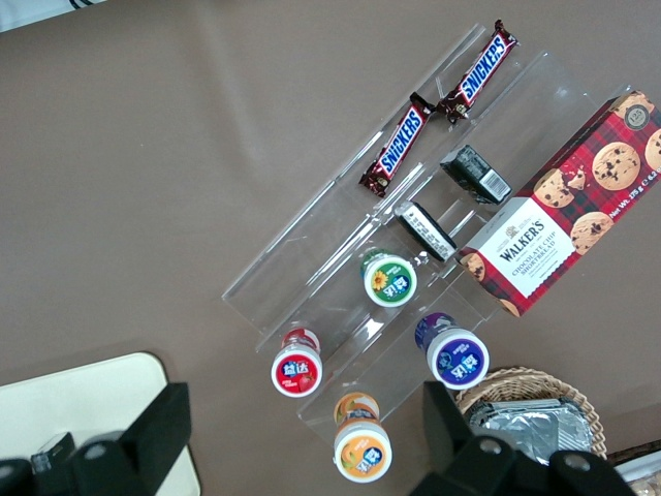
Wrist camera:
range to the surface at (184, 268) = 22.6 inches
the surface at (118, 273) z-depth = 22.5 inches
3D distance between the surface at (184, 268) and the surface at (137, 299) = 3.1 inches
